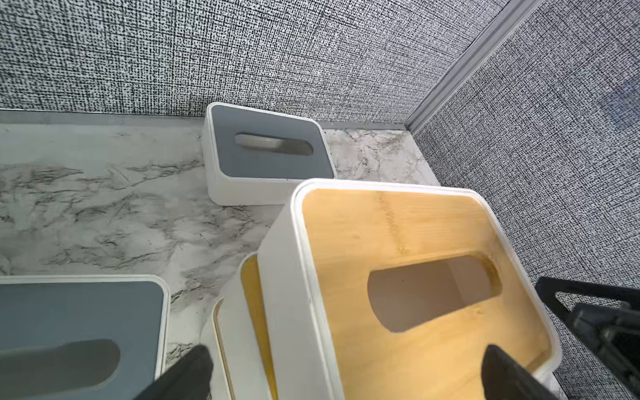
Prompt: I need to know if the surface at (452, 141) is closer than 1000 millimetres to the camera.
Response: Yes.

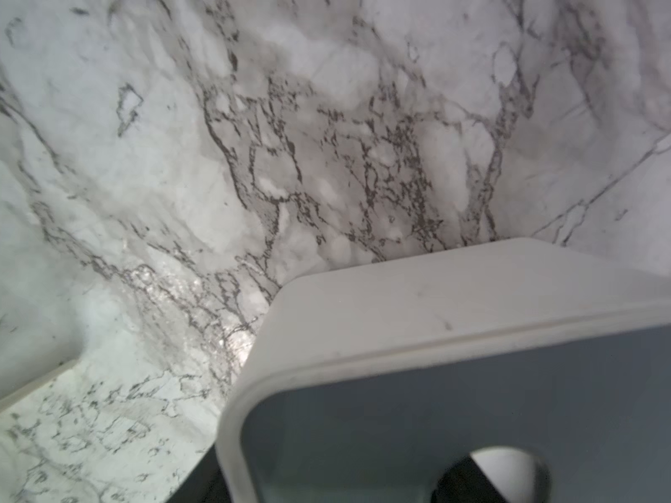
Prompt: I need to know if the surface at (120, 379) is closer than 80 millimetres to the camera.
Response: No.

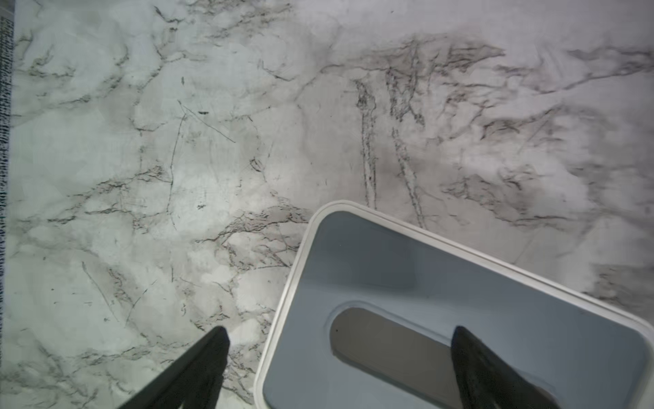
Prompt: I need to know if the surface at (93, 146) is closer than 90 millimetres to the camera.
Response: No.

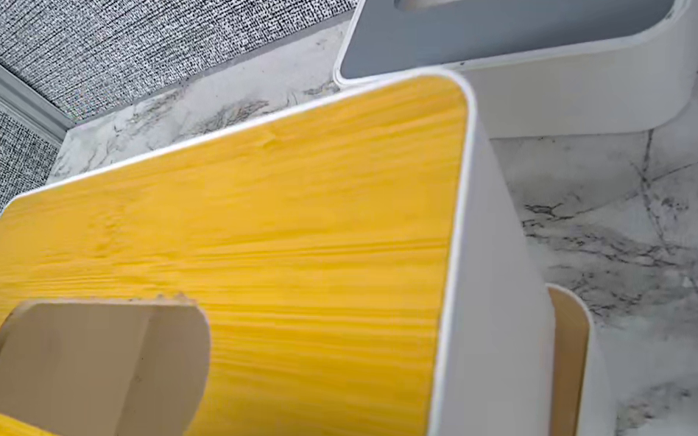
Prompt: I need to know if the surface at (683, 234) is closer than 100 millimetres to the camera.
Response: No.

